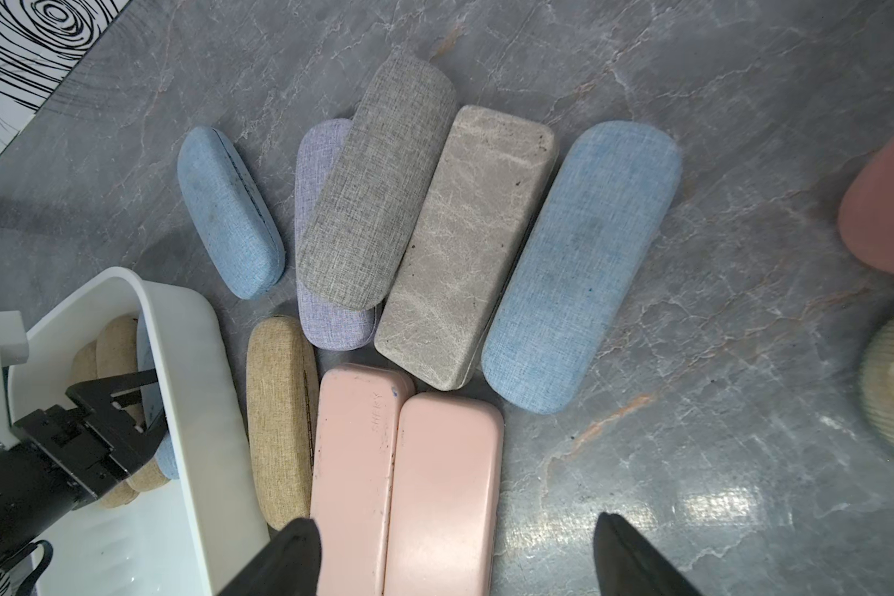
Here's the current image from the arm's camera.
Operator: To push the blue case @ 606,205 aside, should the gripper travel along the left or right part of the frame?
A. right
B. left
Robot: A.
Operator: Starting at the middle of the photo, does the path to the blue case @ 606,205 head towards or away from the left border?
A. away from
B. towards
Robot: A.
